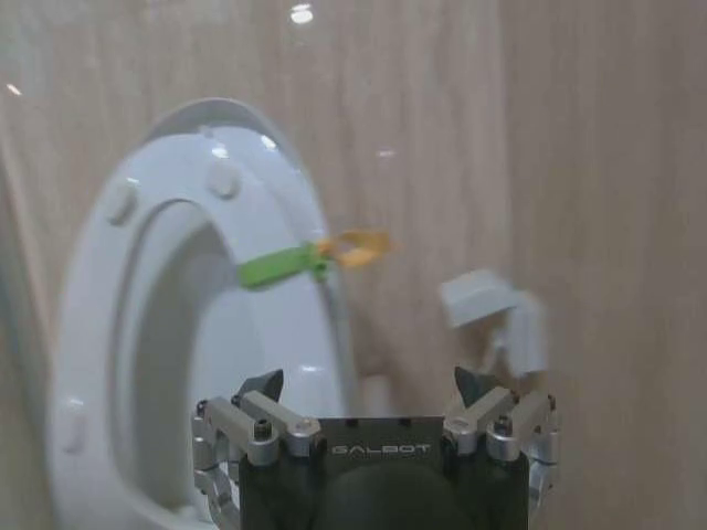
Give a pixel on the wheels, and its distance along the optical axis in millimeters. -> Not in view
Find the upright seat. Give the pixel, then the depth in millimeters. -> (178, 332), 497 millimetres
